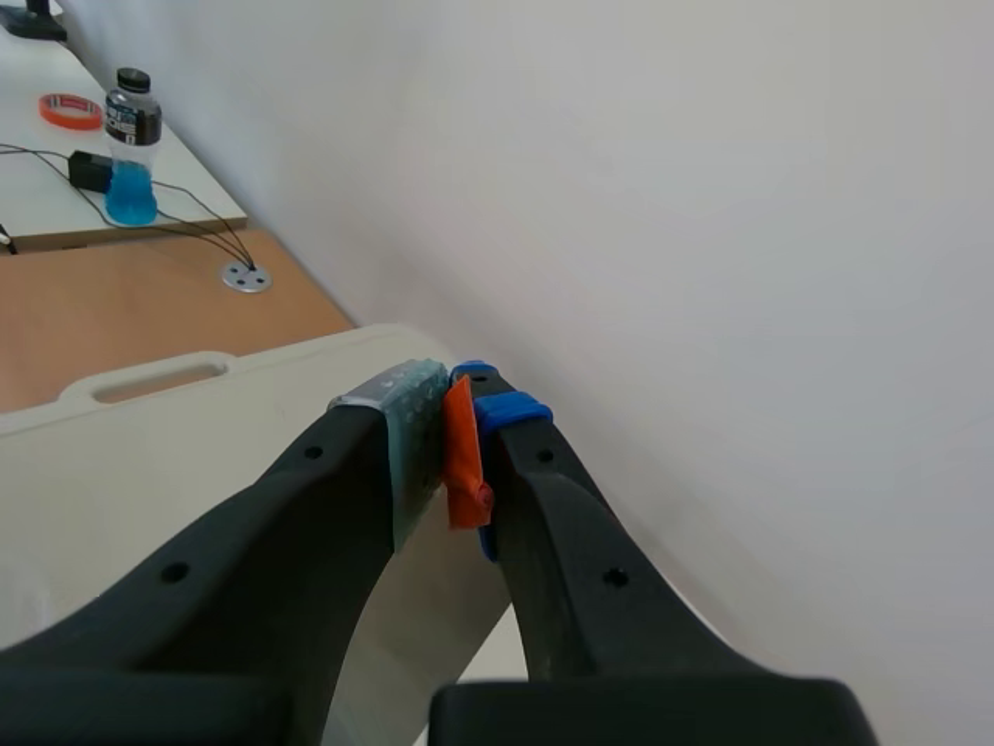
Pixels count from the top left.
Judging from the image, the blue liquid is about 9.0 cm long.
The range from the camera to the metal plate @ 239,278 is 93.1 cm.
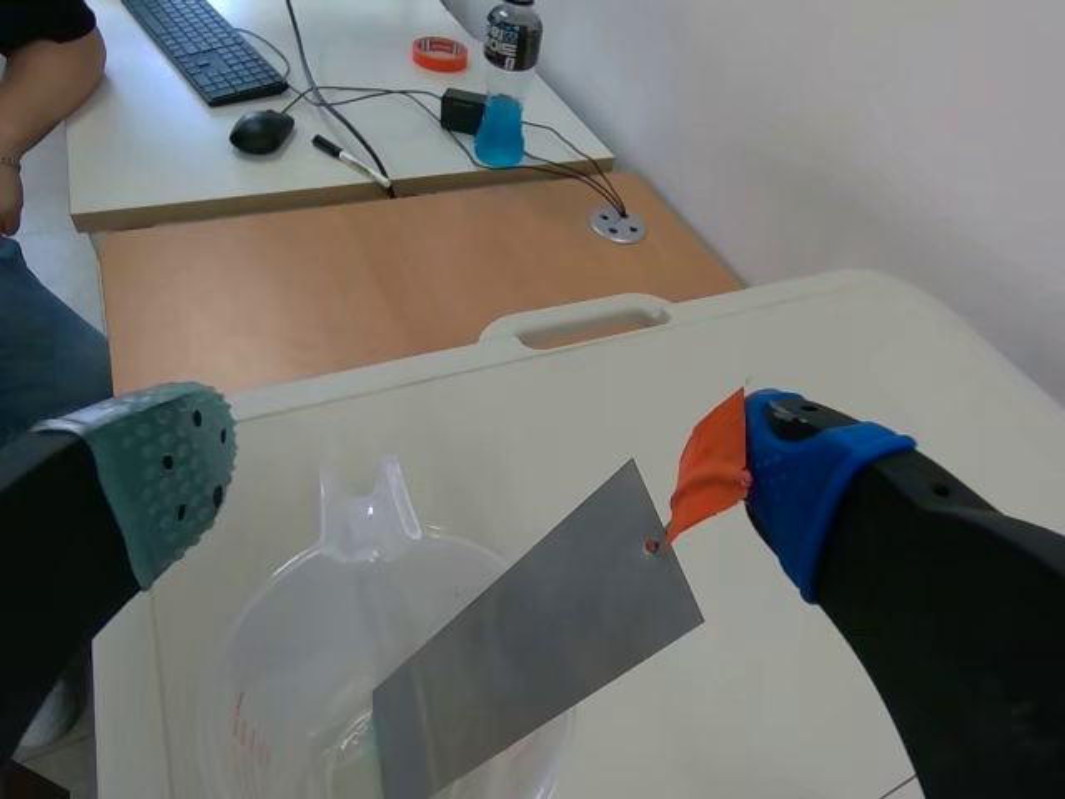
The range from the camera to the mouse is 80.3 cm.
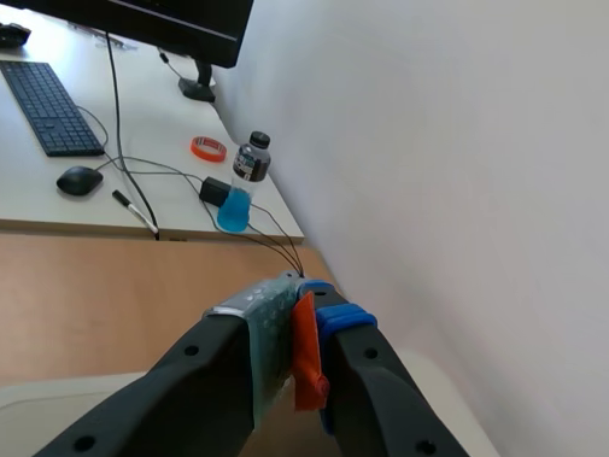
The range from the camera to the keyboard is 100.1 cm.
